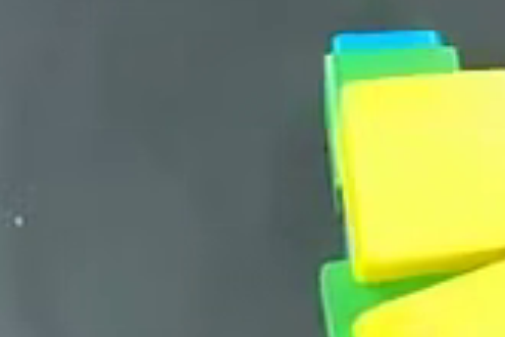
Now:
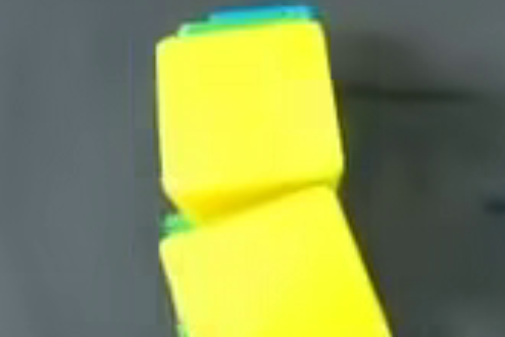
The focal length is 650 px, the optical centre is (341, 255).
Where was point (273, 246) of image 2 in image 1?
[480, 316]
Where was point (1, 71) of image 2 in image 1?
[87, 83]
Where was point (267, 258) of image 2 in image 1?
[475, 328]
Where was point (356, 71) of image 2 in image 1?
hidden
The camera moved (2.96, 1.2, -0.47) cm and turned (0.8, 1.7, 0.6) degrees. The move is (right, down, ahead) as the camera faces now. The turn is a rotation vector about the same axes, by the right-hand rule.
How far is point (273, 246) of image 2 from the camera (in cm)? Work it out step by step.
Match in image 1: (480, 316)
Lens distortion: small
Without the rotation = (480, 316) rotated by (-0.8, -1.7, -0.6) degrees = (461, 323)
Shift in x = 461 - 273 = 188 px
Pixels from centre = 461 - 341 = 120 px
Depth = (focal length · move right - pixels from centre · move ahead) / shift = (650 · 2.96 - 120 · (-0.47)) / 188 = (1924 - (-56.4)) / 188 = 1980.4 / 188 = 10.5 cm
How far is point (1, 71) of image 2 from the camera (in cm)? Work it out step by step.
Match in image 1: (87, 83)
Lens distortion: too large to triangulate
Depth ≈ 19.8 cm
